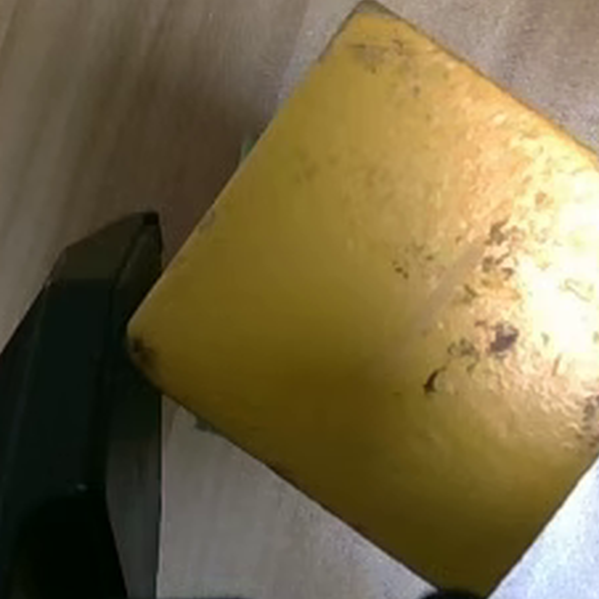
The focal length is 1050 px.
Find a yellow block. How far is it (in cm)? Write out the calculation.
Pixel: (425, 303)
Opposite edges: (298, 484), (552, 125)
Size in pixels = sqrt((552 - 298)**2 + (484 - 125)**2) = 440 px
True size ~ 3.9 cm
Distance = focal length * true size / size in pixels = 1050 * 3.9 / 440 = 9.3 cm
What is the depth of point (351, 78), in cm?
9.2
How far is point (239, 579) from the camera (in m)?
0.214
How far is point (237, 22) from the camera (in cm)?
21.8
